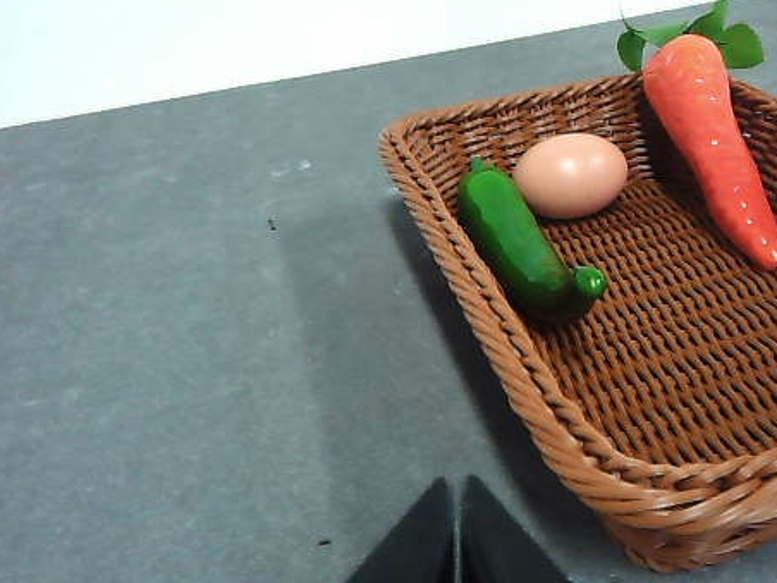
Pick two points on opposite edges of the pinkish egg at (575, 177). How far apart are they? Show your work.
Real size ~ 4.6 cm
Endpoints: (550, 136), (597, 213)
Size in pixels = sqrt((597 - 550)**2 + (213 - 136)**2) = 90 px
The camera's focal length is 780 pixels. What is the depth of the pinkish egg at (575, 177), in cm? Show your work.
Depth = focal length * real size / size in pixels = 780 * 4.6 / 90 = 39.9 cm
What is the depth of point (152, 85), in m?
0.68
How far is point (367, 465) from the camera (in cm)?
29.7
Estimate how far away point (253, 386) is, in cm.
34.4
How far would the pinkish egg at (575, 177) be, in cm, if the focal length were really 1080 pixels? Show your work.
Depth = focal length * real size / size in pixels = 1080 * 4.6 / 90 = 55.2 cm
